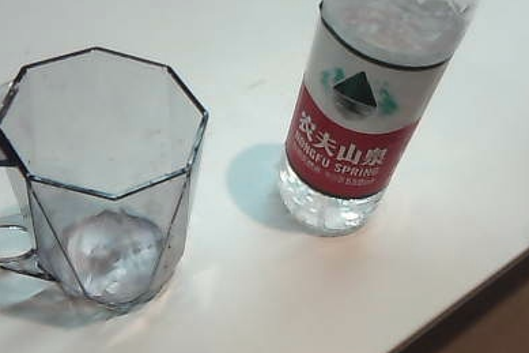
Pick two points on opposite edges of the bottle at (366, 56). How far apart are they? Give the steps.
Actual size ≈ 5.6 cm
Edge pixels: (313, 39), (439, 81)
Apparent size = √((439 - 313)² + (81 - 39)²) = 133 px
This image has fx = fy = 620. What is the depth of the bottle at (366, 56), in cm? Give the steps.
Depth = focal length × actual size / apparent size = 620 × 5.6 / 133 = 26.1 cm
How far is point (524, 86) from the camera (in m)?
0.483
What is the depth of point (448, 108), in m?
0.450
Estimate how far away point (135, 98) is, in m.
0.273
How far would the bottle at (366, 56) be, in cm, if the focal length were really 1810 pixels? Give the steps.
Depth = focal length × actual size / apparent size = 1810 × 5.6 / 133 = 76.2 cm
